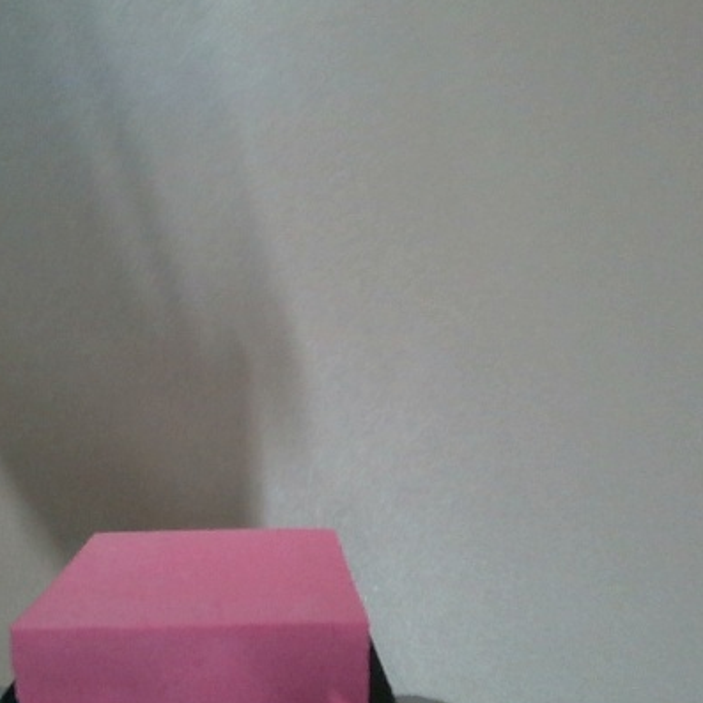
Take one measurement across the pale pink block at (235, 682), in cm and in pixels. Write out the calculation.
Real size ≈ 6.0 cm
Endpoints: (16, 682), (367, 682)
Apparent size = 367 − 16 = 351 px
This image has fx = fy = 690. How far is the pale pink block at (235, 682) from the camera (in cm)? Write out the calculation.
Depth = focal length × real size ÷ apparent size = 690 × 6.0 ÷ 351 = 11.8 cm
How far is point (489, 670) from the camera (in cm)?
24.0
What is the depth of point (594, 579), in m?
0.236
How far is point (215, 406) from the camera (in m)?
0.214
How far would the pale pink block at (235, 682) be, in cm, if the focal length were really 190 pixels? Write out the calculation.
Depth = focal length × real size ÷ apparent size = 190 × 6.0 ÷ 351 = 3.2 cm
